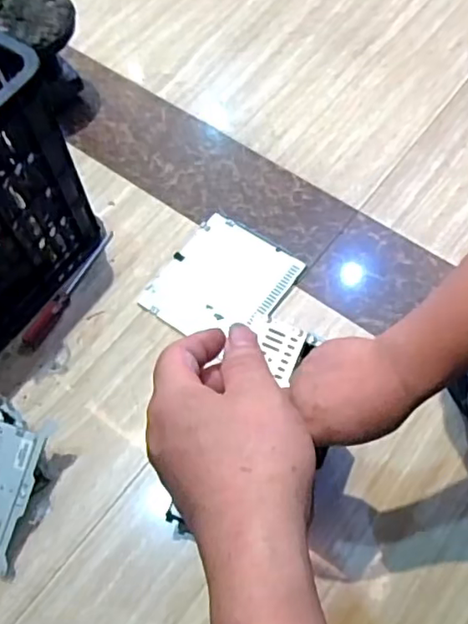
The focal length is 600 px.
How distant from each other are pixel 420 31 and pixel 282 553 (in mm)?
1041

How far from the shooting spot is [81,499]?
0.70 m

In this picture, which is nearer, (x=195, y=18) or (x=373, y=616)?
(x=373, y=616)

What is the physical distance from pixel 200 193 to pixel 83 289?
0.22m

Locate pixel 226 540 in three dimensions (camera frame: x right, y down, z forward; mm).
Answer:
(-3, 88, 223)

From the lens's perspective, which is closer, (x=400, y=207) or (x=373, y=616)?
(x=373, y=616)

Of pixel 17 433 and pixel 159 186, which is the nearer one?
pixel 17 433

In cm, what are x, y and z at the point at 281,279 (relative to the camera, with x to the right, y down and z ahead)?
(6.5, -4.1, 82.5)

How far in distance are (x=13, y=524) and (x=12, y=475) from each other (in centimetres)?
5.5

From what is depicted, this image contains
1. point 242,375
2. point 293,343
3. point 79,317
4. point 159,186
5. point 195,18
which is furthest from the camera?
point 195,18

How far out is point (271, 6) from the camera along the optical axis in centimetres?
107.8

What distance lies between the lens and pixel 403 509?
0.67 metres

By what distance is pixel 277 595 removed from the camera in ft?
0.68

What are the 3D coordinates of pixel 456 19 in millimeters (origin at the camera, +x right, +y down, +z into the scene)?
(374, -485, 1052)

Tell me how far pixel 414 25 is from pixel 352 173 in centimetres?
34.4

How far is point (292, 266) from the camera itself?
2.726 feet

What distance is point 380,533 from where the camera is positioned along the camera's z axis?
0.66 m

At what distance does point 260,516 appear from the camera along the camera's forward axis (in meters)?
0.22

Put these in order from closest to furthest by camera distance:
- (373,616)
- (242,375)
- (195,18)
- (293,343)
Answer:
(242,375), (293,343), (373,616), (195,18)

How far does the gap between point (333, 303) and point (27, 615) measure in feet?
1.74

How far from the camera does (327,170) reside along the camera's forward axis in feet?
2.98

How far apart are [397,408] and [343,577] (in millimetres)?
316

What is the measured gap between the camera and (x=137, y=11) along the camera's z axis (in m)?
1.10
